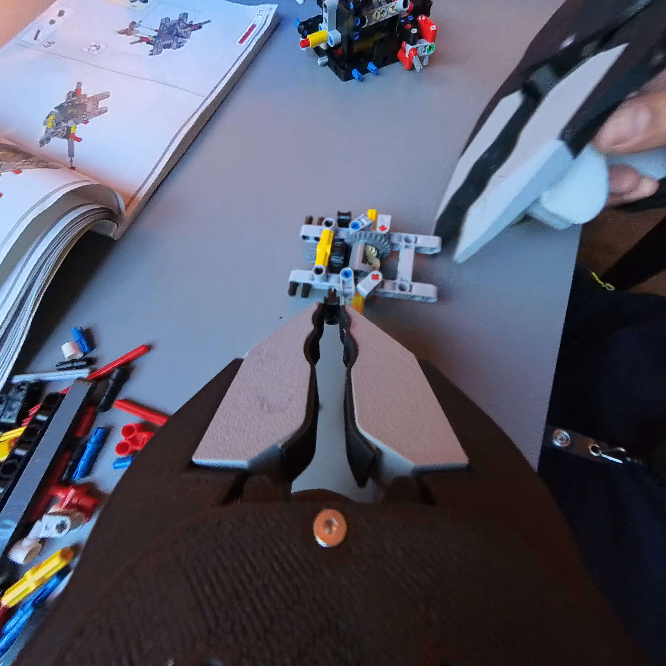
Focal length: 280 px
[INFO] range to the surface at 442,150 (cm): 22.1
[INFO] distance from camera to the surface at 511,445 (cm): 6.8
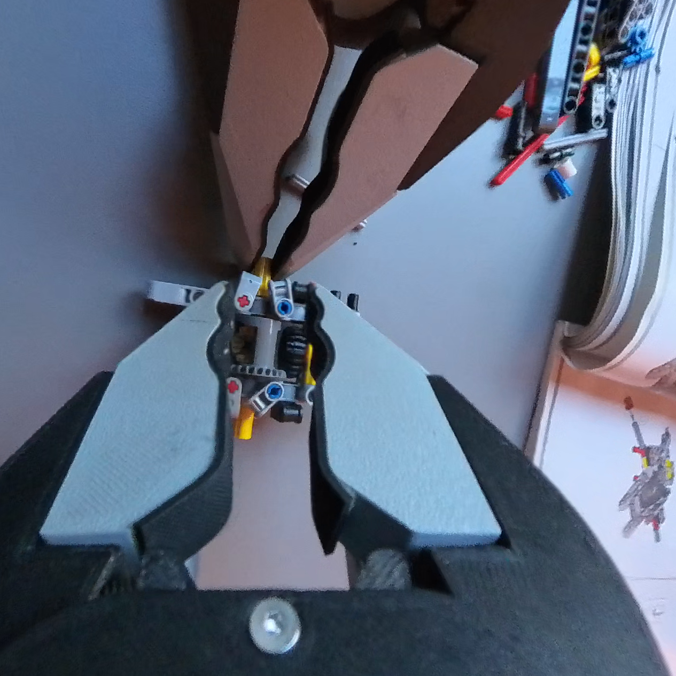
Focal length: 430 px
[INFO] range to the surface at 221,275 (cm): 17.6
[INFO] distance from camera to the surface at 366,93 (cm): 12.0
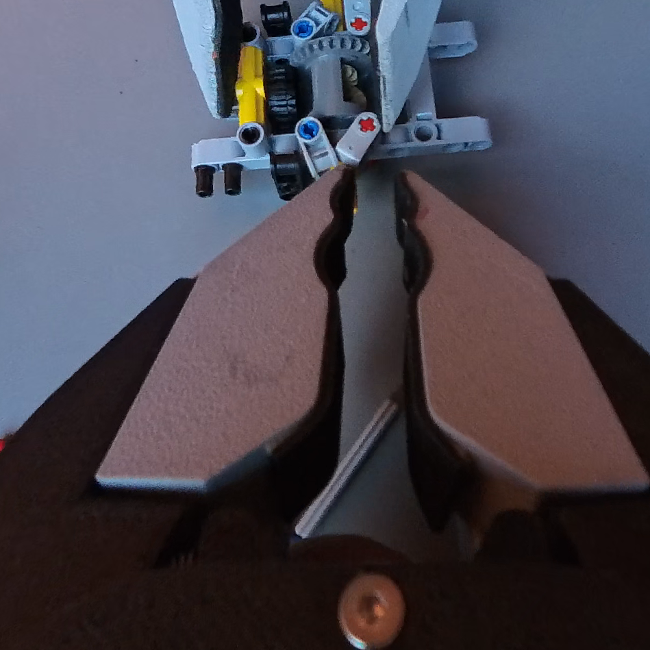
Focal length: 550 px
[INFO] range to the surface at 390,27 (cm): 12.2
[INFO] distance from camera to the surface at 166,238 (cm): 16.9
